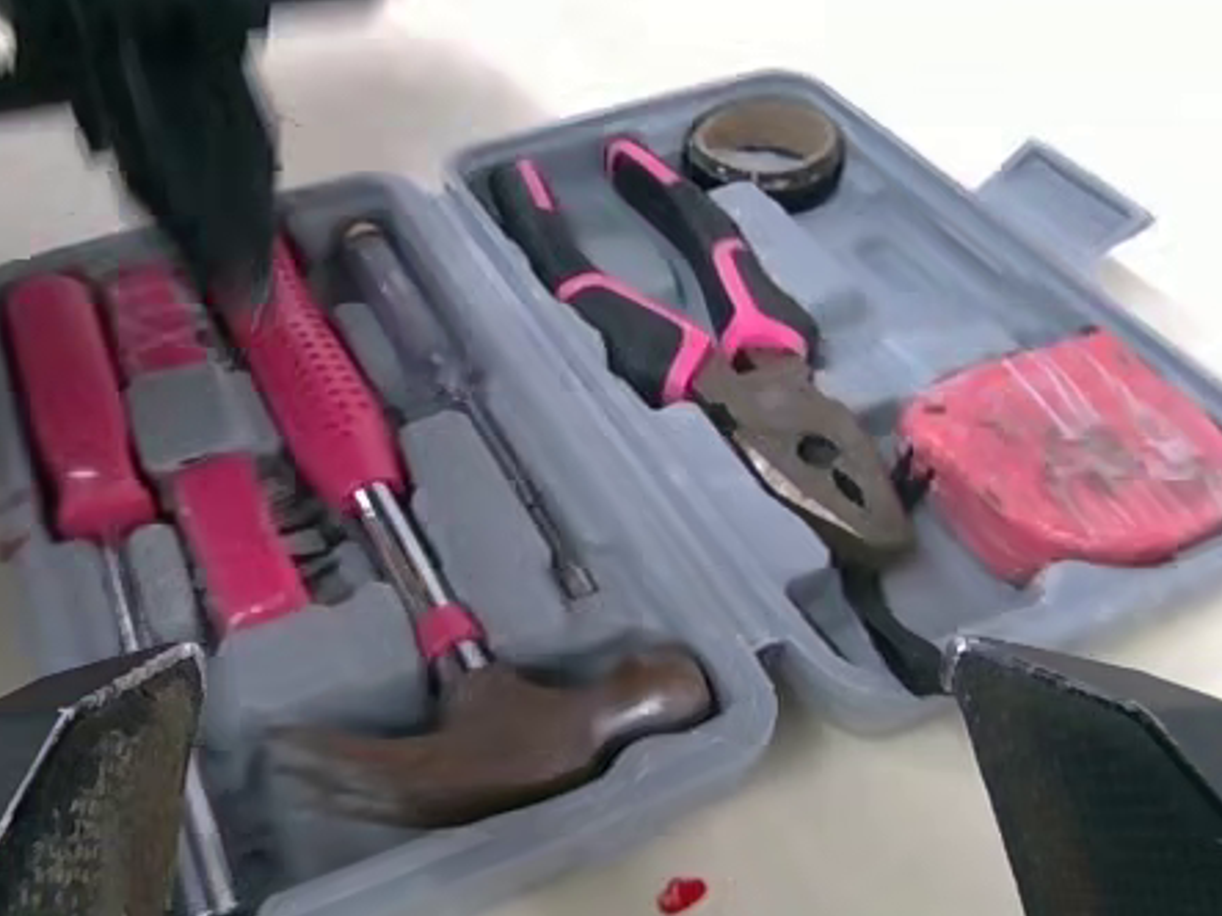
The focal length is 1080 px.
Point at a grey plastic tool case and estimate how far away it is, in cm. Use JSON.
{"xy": [922, 274], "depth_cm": 27.2}
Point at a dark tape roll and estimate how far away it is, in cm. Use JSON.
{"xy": [782, 144], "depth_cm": 29.3}
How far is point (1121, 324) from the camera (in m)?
0.248
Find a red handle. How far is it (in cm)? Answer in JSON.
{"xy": [70, 393], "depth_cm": 23.4}
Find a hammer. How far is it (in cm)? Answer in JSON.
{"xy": [511, 743], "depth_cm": 17.7}
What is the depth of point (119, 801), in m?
0.078
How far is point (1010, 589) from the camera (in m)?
0.209
